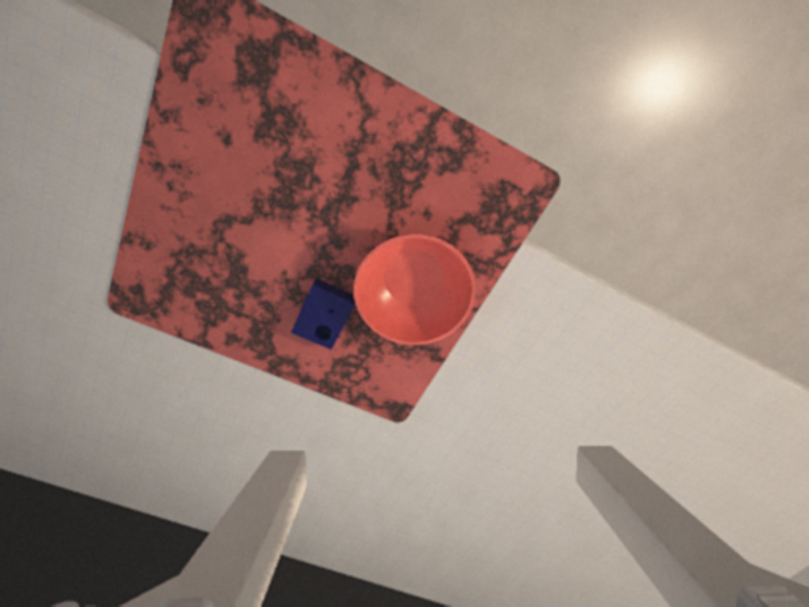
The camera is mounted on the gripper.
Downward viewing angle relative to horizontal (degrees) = 63
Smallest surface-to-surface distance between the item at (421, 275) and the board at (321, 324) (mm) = 13
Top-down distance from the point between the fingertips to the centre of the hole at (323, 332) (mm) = 177
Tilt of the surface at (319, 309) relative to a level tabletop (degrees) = 0
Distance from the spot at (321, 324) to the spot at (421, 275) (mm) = 116
